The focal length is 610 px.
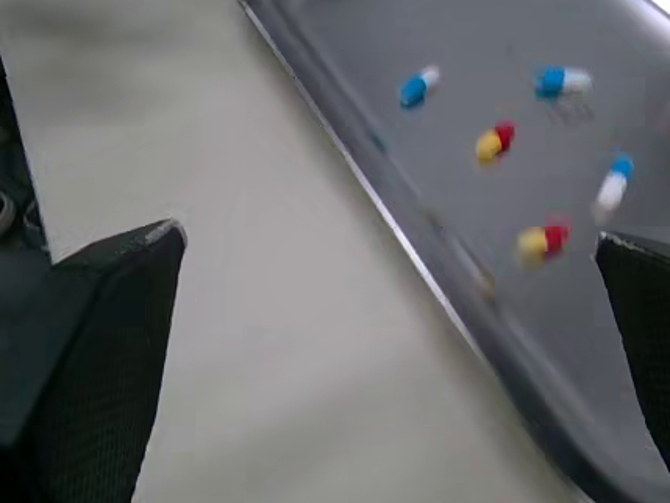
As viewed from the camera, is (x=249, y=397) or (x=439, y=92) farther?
(x=439, y=92)

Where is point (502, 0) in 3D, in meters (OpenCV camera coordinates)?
(0.081, -0.121, 0.285)

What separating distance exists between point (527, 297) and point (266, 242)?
3.69 inches

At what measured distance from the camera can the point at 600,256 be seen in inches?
4.09

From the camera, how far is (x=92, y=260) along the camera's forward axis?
0.079 m

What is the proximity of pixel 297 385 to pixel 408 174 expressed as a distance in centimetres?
9.1

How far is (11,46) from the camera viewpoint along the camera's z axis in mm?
292

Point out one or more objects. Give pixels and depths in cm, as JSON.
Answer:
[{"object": "tray", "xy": [469, 14], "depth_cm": 28.1}]

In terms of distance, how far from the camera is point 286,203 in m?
0.233

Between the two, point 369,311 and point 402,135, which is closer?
point 369,311

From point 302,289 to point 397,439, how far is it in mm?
59

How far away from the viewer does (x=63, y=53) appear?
0.939 feet

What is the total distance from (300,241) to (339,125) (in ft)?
0.146

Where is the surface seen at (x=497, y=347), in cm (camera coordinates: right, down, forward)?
(4.6, 2.7, 17.3)

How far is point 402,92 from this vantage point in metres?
0.251

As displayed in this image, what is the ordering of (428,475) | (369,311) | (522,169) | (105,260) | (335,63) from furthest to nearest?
(335,63) > (522,169) > (369,311) > (428,475) > (105,260)

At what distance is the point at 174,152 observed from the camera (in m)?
0.250

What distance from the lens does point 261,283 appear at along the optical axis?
0.710 feet
